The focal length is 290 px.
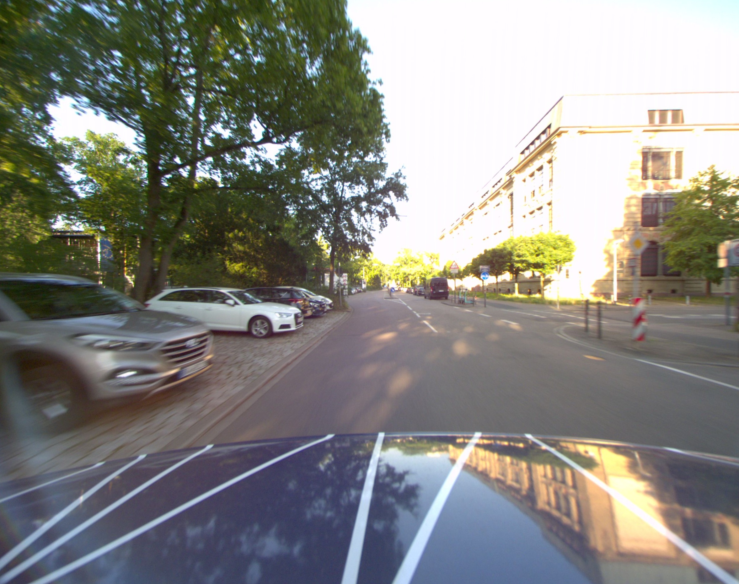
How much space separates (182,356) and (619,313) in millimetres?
18064

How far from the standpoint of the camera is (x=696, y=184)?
21.4 m

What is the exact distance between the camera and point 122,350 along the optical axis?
320 centimetres

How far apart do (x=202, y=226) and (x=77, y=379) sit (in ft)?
65.3

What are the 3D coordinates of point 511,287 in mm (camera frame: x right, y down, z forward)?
(20661, -698, 40506)

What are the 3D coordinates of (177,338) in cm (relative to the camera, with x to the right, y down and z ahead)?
(-253, 61, 391)

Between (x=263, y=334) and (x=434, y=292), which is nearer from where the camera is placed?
(x=263, y=334)

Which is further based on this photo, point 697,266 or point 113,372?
point 697,266

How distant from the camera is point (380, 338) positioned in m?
9.04

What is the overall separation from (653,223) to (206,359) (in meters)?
38.0

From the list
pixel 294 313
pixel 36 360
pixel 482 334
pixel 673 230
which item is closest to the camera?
pixel 36 360

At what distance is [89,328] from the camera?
3.64m

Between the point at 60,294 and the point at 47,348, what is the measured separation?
1558 mm

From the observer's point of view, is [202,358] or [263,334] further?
[263,334]

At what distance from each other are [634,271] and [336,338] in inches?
1267

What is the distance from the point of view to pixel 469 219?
59.4 m

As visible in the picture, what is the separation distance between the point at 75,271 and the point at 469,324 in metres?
11.3

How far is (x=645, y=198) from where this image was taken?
87.9 ft

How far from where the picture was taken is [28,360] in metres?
2.89

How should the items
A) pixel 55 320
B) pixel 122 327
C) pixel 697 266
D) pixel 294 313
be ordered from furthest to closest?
pixel 697 266 > pixel 294 313 > pixel 55 320 > pixel 122 327

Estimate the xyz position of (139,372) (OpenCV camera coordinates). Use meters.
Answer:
(-2.47, 0.87, 3.21)

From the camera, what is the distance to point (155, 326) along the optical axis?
423cm

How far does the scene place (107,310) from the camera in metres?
4.44
